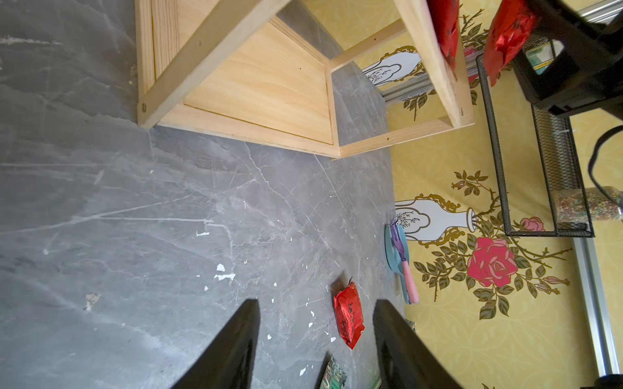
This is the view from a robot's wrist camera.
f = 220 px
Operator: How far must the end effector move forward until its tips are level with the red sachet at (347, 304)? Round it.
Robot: About 18 centimeters, forward only.
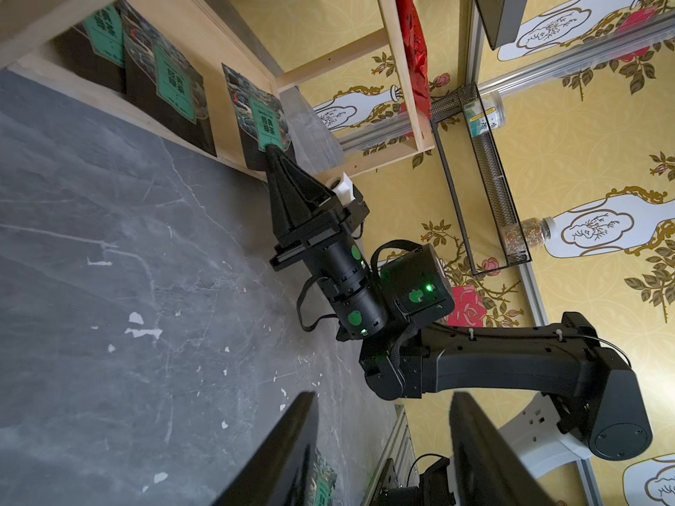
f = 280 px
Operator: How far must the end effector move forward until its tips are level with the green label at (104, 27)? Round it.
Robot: About 16 centimeters, forward only.
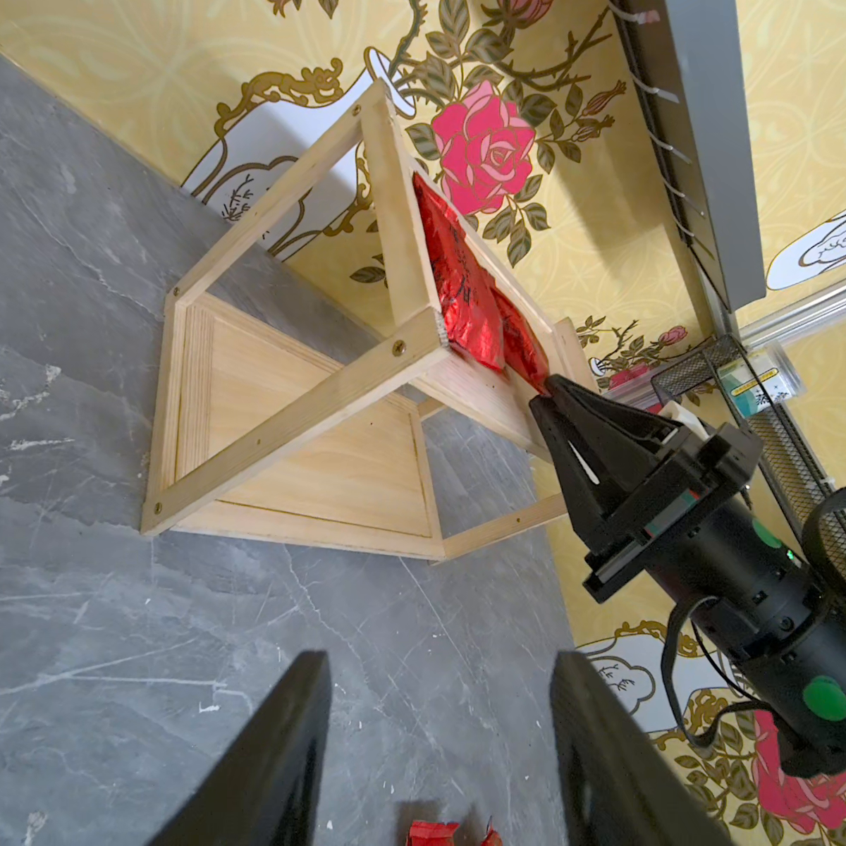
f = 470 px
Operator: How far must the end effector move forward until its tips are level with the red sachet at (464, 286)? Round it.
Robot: About 15 centimeters, forward only.
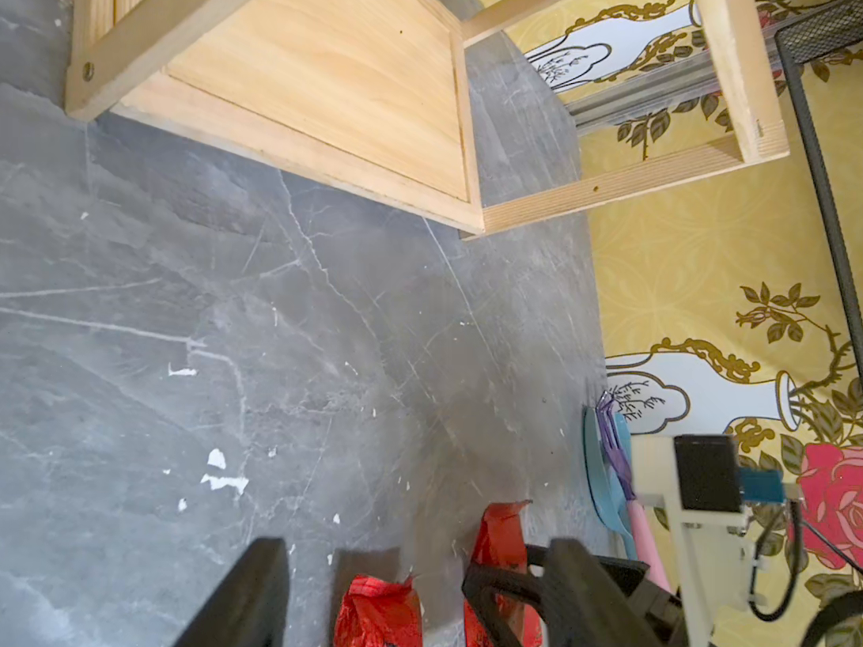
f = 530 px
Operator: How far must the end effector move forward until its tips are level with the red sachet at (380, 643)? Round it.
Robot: About 9 centimeters, forward only.
